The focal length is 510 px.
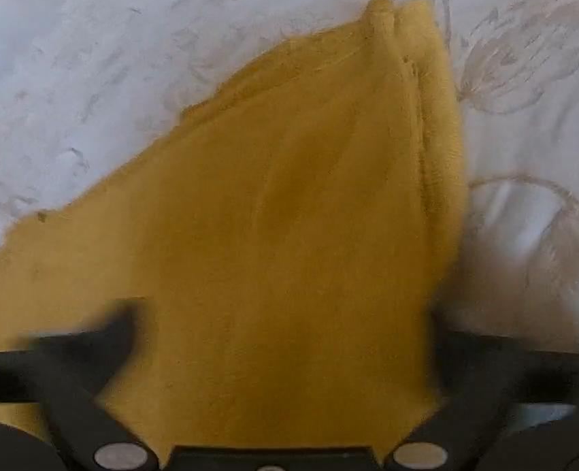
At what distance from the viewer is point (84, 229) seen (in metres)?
0.260

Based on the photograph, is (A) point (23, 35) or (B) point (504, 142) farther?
(A) point (23, 35)

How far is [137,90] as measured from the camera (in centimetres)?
32.1

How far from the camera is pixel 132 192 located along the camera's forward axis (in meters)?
0.239

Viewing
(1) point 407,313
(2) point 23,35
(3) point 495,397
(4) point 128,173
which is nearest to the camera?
(3) point 495,397

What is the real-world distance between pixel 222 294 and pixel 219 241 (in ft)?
0.074

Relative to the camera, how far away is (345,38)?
0.622 feet

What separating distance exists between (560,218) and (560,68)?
5.1cm

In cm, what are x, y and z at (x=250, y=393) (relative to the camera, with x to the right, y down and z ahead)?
(-1.1, 4.6, 14.2)

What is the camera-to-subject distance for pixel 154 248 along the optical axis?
0.675ft

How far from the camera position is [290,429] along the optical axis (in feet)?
0.422

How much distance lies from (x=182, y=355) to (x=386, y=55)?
125 mm

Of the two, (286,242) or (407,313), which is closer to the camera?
(407,313)

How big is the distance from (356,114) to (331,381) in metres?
0.088

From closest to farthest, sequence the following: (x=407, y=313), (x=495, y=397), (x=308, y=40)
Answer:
(x=495, y=397) < (x=407, y=313) < (x=308, y=40)

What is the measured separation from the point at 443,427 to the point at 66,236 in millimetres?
259

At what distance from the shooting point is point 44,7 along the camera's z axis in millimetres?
1212

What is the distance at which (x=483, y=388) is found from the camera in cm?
7.4

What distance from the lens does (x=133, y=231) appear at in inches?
8.80

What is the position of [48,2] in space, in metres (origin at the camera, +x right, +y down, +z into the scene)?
(-0.696, -0.661, 1.214)

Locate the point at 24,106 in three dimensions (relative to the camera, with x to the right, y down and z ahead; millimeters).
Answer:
(-341, -161, 566)

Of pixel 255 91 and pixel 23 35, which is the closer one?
pixel 255 91

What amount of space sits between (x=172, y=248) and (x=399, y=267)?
0.331 feet
